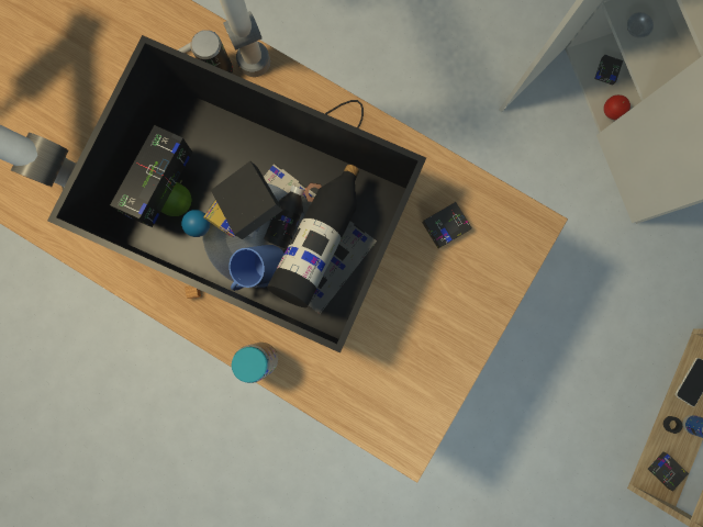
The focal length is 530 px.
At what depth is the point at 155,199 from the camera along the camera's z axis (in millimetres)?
1078

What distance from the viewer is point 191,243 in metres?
1.205

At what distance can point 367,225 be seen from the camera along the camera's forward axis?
3.967 feet

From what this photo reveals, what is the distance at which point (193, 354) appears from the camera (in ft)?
5.856

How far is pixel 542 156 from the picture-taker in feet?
6.087

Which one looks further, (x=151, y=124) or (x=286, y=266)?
(x=151, y=124)

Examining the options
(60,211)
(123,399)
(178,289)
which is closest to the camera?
(60,211)

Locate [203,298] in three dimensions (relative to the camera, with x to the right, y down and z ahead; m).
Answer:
(-0.333, 0.078, 1.195)

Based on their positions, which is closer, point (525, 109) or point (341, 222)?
point (341, 222)

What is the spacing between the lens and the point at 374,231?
3.963ft

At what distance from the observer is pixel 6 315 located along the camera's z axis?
5.899 feet

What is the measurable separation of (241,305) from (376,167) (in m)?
0.428

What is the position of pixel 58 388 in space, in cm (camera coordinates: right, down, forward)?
(-97.9, 41.7, 177.3)

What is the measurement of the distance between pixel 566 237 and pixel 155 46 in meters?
1.415

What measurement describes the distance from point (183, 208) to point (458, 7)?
52.48 inches

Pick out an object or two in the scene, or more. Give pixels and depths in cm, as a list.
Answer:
- box [446, 225]: 118.3 cm
- bottle [315, 240]: 102.7 cm
- can [211, 49]: 112.7 cm
- mug [252, 266]: 115.3 cm

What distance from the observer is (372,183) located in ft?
4.000

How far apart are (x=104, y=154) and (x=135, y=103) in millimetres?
123
